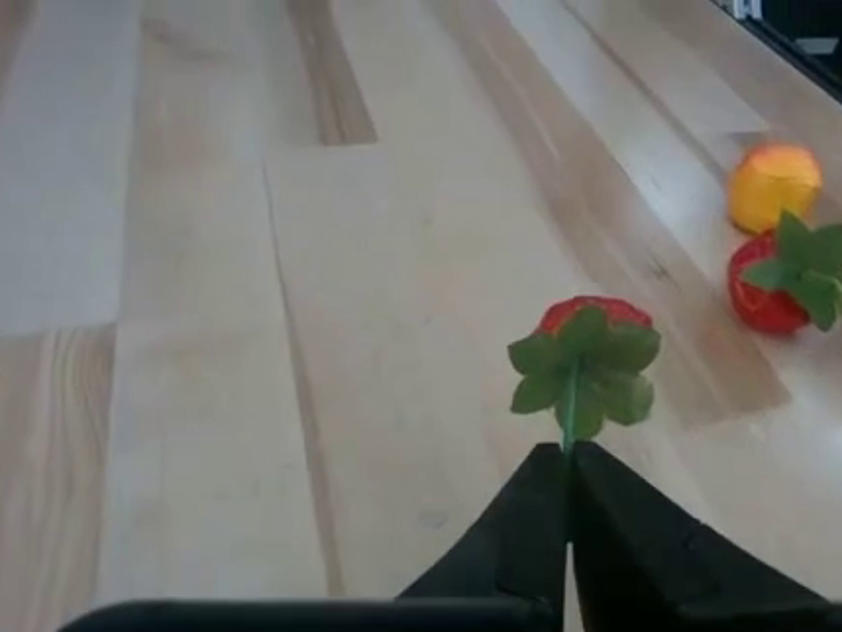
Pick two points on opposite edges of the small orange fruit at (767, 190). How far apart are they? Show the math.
Actual size ≈ 3.0 cm
Opposite edges: (729, 190), (819, 190)
Size in the image = 819 − 729 = 90 px
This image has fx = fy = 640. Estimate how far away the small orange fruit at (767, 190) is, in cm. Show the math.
Depth = focal length × actual size ÷ size in the image = 640 × 3.0 ÷ 90 = 21.3 cm
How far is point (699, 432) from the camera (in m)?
0.169
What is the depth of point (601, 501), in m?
0.081
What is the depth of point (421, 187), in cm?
22.9
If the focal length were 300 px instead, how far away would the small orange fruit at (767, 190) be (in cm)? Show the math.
Depth = focal length × actual size ÷ size in the image = 300 × 3.0 ÷ 90 = 10.0 cm
